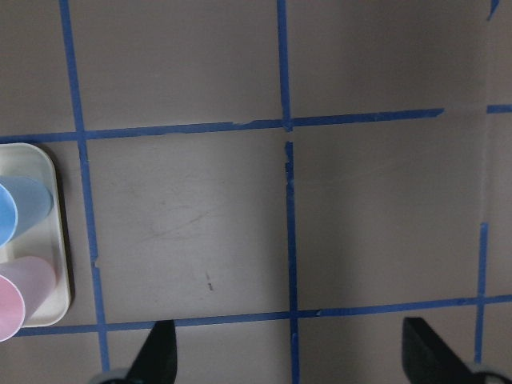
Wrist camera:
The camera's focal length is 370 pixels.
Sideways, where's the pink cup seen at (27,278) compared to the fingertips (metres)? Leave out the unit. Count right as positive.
-0.260
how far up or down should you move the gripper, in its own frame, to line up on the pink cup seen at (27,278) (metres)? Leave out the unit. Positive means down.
0.059
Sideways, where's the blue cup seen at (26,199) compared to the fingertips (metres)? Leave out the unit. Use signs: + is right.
-0.254
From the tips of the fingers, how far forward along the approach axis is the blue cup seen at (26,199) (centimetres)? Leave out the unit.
22.4
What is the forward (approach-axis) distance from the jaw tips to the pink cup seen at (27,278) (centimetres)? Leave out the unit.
22.7
